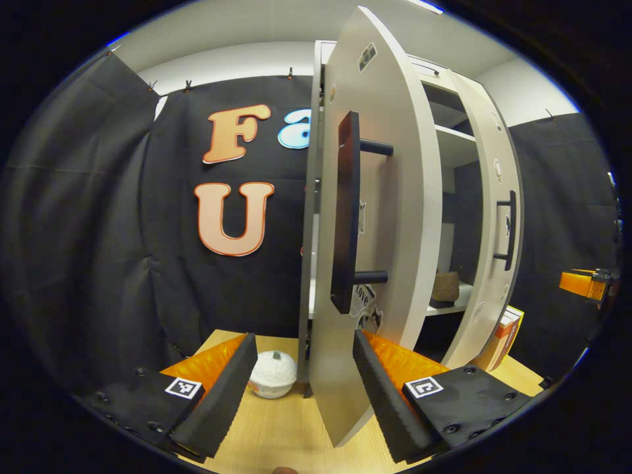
Input: Taking depth into account, what's the distance between the brown shoe at (445, 288) and the spot at pixel (423, 315)? [millimetres]
Output: 332 millimeters
Input: Taking depth into account, what's the distance between the spot at pixel (278, 380) and the spot at pixel (449, 143)? [millimetres]
Output: 831 millimeters
Input: Taking depth into account, what's the distance between the spot at pixel (141, 289) and the spot at pixel (253, 145)? [millimetres]
Output: 748 millimeters
